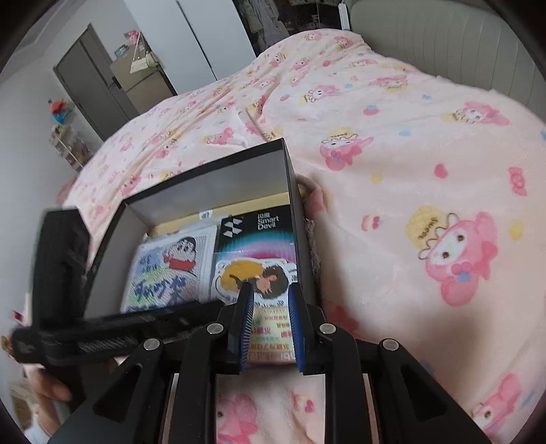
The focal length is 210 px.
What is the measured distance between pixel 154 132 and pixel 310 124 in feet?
2.224

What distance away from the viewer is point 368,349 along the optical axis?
72mm

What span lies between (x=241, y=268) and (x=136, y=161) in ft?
2.060

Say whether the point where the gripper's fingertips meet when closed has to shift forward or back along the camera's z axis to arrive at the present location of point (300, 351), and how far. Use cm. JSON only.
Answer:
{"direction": "back", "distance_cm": 5.6}

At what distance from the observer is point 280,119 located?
1.341ft

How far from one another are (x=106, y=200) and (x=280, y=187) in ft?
1.849

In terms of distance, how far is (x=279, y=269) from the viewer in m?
0.213

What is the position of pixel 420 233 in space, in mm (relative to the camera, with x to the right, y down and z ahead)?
(140, -1, 161)

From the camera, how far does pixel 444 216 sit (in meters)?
0.145

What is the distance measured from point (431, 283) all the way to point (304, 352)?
5.25 inches

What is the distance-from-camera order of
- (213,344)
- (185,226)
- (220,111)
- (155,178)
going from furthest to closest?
1. (220,111)
2. (155,178)
3. (185,226)
4. (213,344)

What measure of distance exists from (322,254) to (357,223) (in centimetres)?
5.4

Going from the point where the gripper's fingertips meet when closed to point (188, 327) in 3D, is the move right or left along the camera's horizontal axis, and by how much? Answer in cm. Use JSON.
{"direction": "left", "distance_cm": 6.0}

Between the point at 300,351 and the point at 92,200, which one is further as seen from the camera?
the point at 92,200

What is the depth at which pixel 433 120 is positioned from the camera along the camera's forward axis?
185mm

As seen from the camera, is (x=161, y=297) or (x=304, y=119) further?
(x=304, y=119)

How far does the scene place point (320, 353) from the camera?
70 millimetres

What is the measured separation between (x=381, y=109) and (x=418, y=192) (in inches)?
7.35

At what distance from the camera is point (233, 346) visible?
7.3cm

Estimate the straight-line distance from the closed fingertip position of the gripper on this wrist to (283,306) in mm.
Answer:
67

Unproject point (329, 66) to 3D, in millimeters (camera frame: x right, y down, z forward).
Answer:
(166, -472, 437)

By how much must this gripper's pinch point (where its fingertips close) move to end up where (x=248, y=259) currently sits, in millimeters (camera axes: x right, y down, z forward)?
(-26, -8, 101)

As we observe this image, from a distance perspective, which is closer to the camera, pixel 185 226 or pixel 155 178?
pixel 185 226

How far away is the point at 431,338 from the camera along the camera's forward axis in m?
0.113

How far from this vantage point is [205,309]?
0.146 meters

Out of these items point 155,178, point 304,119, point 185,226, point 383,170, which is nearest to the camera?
point 383,170

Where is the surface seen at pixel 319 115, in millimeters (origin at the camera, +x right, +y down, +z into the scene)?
(93, -226, 349)
